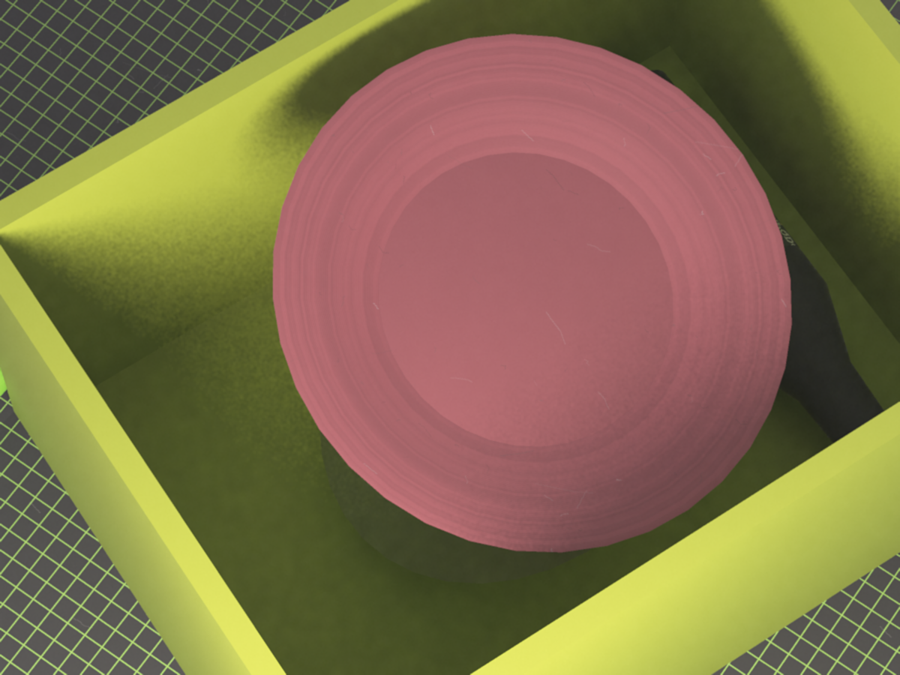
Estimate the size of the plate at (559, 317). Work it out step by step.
Real size ≈ 23.3 cm
Edge pixels: (332, 117), (731, 469)
Apparent size = √((731 - 332)² + (469 - 117)²) = 532 px
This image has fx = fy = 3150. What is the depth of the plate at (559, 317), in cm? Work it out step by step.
Depth = focal length × real size / apparent size = 3150 × 23.3 / 532 = 138.0 cm
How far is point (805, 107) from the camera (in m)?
1.518
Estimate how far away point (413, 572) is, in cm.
152.6
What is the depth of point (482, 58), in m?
1.403
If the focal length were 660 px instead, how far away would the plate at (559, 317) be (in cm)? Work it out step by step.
Depth = focal length × real size / apparent size = 660 × 23.3 / 532 = 28.9 cm
